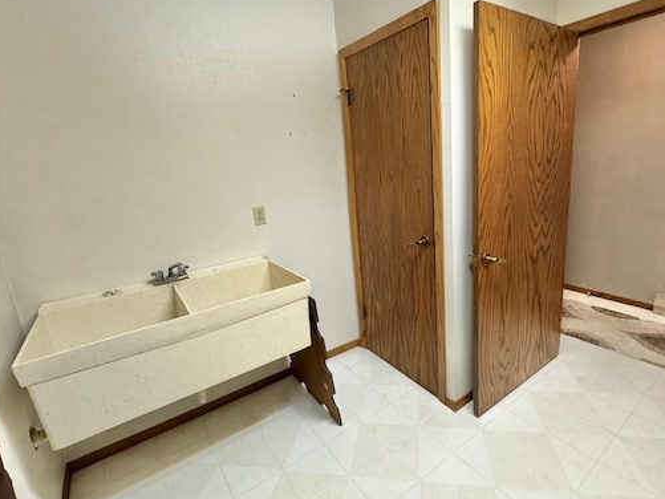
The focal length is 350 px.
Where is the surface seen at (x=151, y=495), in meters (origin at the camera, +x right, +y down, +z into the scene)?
(-0.74, 1.02, 1.59)

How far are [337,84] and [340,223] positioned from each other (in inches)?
33.4

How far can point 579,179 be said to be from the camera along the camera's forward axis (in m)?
2.82

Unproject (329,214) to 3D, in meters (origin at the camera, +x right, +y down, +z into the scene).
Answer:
(0.00, -0.23, 2.20)

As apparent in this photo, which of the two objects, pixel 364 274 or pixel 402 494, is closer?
pixel 402 494

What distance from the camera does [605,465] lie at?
4.50 feet

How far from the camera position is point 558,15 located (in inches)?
67.6

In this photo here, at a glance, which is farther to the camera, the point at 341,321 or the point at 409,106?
the point at 341,321

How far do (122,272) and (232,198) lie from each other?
0.60 meters

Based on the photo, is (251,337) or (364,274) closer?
(251,337)

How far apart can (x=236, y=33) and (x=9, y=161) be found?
1092 millimetres

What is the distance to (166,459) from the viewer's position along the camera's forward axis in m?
1.77

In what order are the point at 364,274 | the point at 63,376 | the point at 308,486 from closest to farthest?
1. the point at 63,376
2. the point at 308,486
3. the point at 364,274

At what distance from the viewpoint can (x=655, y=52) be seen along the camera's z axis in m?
2.23

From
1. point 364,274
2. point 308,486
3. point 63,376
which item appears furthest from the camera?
point 364,274

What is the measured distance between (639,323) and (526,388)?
1.30m

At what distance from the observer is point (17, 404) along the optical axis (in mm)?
1326

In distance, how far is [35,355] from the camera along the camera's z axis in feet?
4.62

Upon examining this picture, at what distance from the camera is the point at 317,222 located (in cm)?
216

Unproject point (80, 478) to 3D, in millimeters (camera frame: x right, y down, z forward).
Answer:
(-1107, 1016, 1729)

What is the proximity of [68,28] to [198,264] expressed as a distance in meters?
1.10

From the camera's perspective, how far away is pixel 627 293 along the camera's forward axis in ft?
8.79

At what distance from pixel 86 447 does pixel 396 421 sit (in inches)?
57.2
